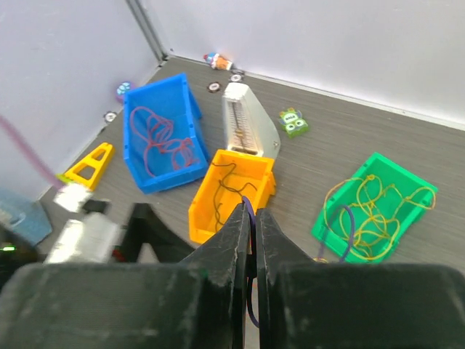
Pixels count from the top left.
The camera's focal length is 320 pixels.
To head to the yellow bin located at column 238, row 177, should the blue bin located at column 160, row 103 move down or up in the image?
down
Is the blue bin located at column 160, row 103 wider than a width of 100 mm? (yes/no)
yes
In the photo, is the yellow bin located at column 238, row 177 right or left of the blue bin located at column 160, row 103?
right
